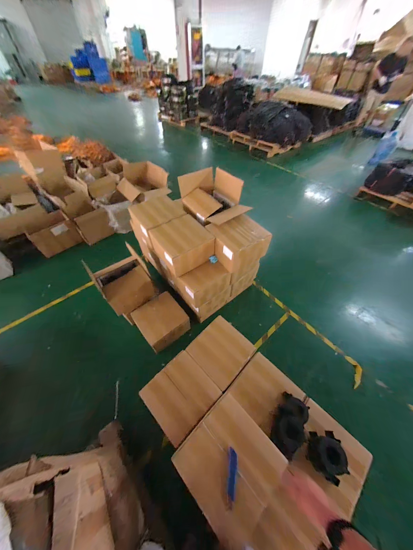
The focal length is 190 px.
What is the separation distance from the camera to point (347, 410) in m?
1.450

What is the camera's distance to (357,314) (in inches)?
71.64

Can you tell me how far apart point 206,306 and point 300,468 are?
89.9cm

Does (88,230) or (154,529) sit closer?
(154,529)

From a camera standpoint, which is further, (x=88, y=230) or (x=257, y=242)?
(x=88, y=230)

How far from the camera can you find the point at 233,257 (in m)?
1.112

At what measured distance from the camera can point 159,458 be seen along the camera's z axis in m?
1.040

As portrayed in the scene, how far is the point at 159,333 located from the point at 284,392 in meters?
0.840

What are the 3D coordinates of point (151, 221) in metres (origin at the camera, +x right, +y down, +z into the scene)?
(-0.375, -0.364, 1.276)

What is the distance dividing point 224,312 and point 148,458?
1041 mm

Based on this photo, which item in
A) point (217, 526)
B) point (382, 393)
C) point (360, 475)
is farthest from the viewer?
point (382, 393)

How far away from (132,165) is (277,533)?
3.100 m

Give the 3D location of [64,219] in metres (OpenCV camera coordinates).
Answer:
(-1.553, -0.613, 2.057)

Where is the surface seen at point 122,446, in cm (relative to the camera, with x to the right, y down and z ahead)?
(-45.0, 91.8, 100.6)

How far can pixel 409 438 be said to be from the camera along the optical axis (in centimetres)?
125.8

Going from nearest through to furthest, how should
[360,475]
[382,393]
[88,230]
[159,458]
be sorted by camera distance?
[360,475] → [159,458] → [382,393] → [88,230]

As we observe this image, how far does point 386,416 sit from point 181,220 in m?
2.000

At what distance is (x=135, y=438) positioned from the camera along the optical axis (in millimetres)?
1060

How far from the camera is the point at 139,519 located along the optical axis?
0.759m

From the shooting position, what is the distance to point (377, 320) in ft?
5.649

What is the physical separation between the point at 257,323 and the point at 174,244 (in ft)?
3.159

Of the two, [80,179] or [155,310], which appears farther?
[80,179]

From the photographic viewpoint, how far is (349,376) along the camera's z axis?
143.5 cm
